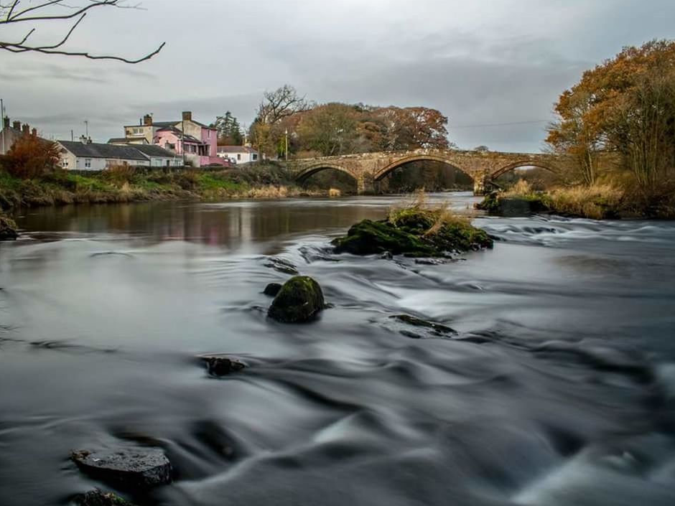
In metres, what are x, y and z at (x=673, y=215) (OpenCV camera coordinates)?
(15.20, -1.69, 25.43)

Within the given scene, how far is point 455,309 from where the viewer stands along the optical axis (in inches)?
340

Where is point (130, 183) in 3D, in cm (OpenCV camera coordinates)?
(-1707, -574, 4555)

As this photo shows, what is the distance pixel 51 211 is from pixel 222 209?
29.7 feet

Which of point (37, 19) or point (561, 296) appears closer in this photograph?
point (37, 19)

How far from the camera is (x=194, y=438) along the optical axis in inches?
161

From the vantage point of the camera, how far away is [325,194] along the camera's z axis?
67365 mm

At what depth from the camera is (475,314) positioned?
330 inches

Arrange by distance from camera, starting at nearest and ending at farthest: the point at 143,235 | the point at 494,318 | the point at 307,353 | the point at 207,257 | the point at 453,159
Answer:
the point at 307,353 → the point at 494,318 → the point at 207,257 → the point at 143,235 → the point at 453,159

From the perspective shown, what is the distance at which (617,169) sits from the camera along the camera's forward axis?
2967cm

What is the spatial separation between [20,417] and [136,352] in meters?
1.85

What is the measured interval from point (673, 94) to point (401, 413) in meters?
30.3

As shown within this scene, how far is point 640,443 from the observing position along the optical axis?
14.0ft

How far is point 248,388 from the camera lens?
17.0 ft

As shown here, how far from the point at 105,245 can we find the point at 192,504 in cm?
1389

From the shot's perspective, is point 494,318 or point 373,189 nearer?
point 494,318

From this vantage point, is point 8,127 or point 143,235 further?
point 8,127

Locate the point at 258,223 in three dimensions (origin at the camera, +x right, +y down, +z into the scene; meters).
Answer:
(-3.35, -1.24, 23.44)

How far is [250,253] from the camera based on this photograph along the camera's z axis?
1383cm

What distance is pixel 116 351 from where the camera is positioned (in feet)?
20.3

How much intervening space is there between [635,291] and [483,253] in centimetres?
497

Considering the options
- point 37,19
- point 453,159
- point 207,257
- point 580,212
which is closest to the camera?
point 37,19

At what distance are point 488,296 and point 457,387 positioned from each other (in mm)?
4503
